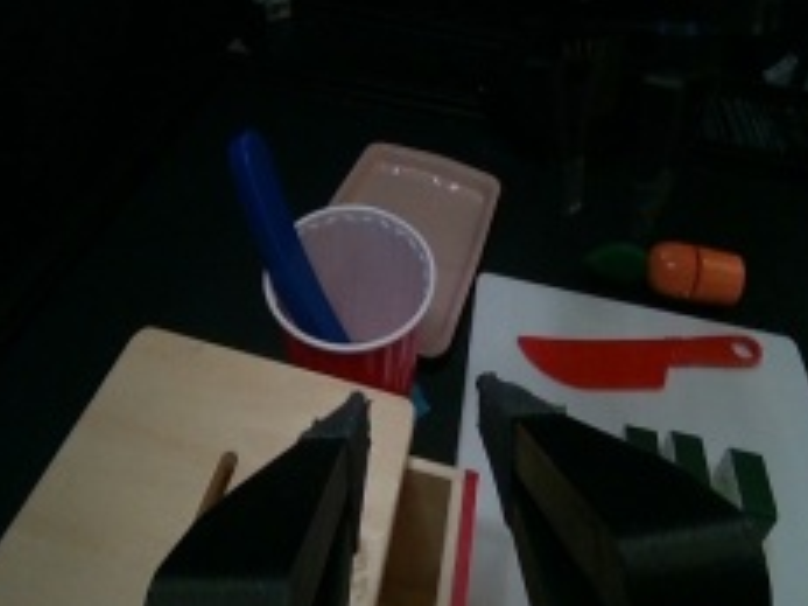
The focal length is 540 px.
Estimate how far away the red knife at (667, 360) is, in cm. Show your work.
True size ≈ 18.3 cm
Edge pixels: (533, 363), (761, 359)
Size in the image = sqrt((761 - 533)^2 + (363 - 359)^2) = 228 px
Distance = focal length * true size / size in the image = 540 * 18.3 / 228 = 43.3 cm
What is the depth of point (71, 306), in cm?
42.9
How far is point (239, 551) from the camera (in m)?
0.077
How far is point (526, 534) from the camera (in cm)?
11.8
